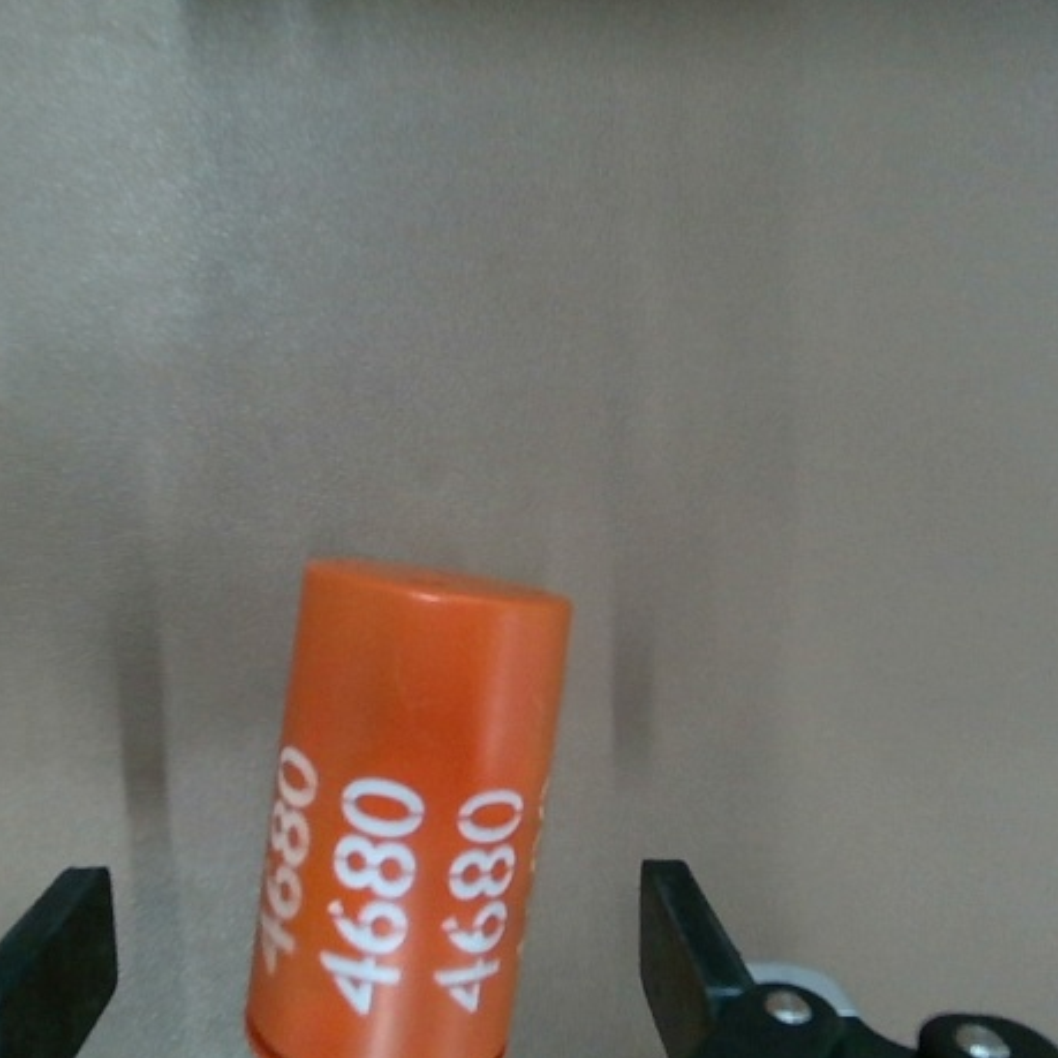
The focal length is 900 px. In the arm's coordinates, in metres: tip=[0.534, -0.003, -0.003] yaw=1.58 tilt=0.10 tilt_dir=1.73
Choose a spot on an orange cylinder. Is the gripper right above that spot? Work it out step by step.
Orange cylinder: pixel (409, 835)
Spot straight below the gripper: (382, 884)
Error right in the picture ≈ 0.003 m
Error up in the picture ≈ 0.022 m
Picture right, in the arm's axes = (cos(yaw), sin(yaw)) = (cos(1.58), sin(1.58)) = (-0.009, 1.000)
Picture up, in the arm's axes = (-sin(yaw), cos(yaw)) = (-1.000, -0.009)
Move = error right × picture right + error up × picture up = 0.003 × (-0.009, 1.000) + 0.022 × (-1.000, -0.009) = (-0.022, 0.003) m
Goal = tip + move = (0.534, -0.003) + (-0.022, 0.003) = (0.512, 0.000) m
Length of the move = √((-0.022)² + 0.003²) = 0.022 m
Lined up (within 0.02 m)? 0.022 ≥ 0.02, so no
